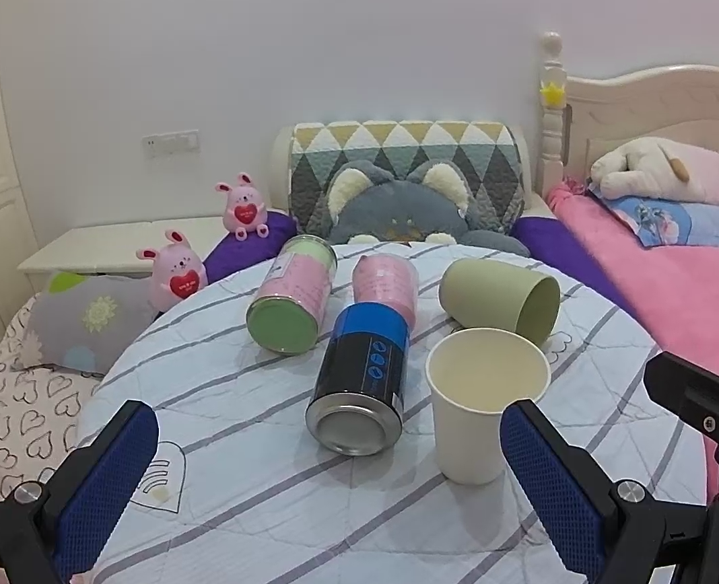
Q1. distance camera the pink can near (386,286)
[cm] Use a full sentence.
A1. Measured from the camera, the pink can near (386,286) is 37.7 cm away.

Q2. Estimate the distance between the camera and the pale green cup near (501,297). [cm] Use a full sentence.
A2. The pale green cup near (501,297) has a depth from the camera of 34.0 cm.

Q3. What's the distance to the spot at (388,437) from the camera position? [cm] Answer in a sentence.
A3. The distance between the camera and the spot at (388,437) comes out to 26.0 cm.

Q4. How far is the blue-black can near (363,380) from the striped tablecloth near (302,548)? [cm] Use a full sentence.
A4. The Euclidean distance from the blue-black can near (363,380) to the striped tablecloth near (302,548) measures 11.4 cm.

